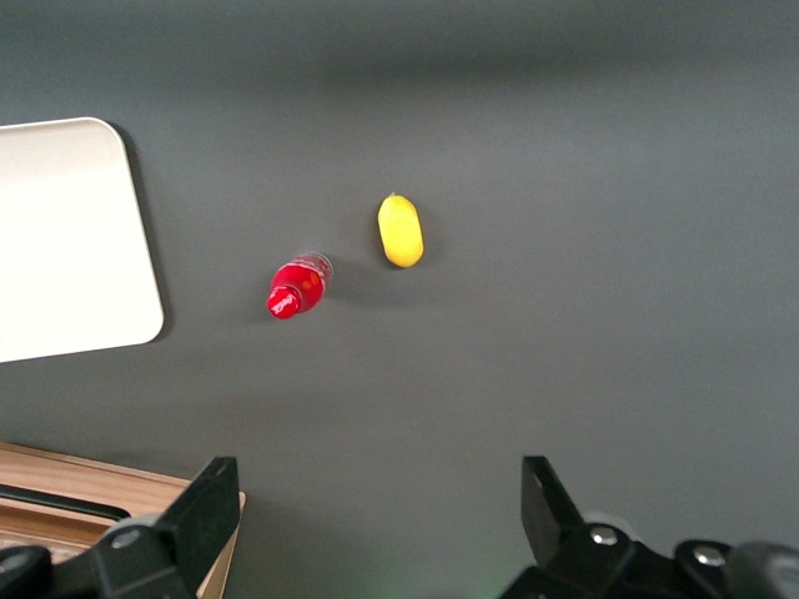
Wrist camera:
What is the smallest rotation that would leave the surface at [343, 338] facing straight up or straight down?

0°

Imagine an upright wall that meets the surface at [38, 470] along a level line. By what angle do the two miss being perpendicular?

89°

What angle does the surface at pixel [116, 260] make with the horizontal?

0°

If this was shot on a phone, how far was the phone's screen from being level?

12°

